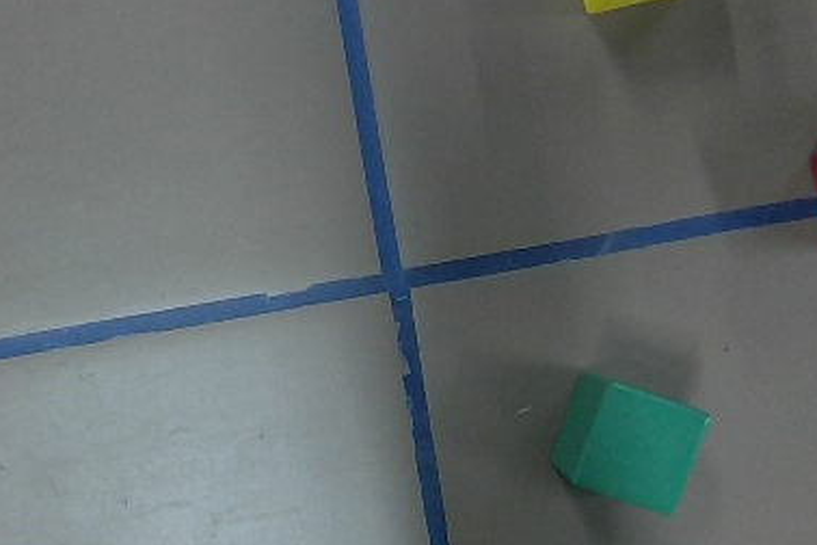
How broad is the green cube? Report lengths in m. 0.060 metres
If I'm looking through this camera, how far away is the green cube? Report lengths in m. 0.453 metres
